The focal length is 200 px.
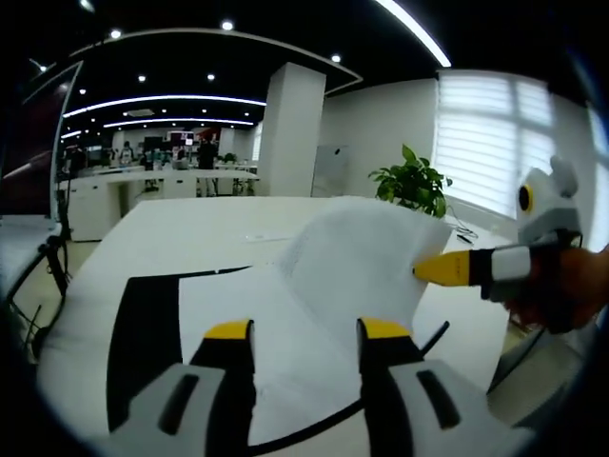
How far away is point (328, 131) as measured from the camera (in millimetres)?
3755

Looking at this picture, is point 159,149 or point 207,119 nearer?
point 159,149

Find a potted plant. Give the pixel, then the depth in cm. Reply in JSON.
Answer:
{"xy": [414, 186], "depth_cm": 78.1}

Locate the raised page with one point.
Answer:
(362, 258)

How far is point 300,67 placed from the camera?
7.740ft

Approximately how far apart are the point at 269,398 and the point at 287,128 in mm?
2990

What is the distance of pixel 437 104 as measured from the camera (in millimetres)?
1857

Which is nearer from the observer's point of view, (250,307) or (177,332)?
(177,332)

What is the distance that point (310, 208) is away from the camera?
974mm

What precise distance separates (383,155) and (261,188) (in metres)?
1.971

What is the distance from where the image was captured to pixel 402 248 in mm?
166

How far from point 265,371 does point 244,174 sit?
2.695m

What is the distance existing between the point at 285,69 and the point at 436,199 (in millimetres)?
2828

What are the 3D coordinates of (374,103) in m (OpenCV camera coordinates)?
(1.150, -2.110, 2.773)

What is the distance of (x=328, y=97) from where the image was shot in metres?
3.736

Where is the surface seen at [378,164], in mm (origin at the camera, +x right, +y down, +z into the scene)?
(1108, -985, 2845)

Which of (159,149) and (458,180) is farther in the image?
(159,149)

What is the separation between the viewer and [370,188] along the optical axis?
2992 millimetres

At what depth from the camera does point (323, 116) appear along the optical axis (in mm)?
3902
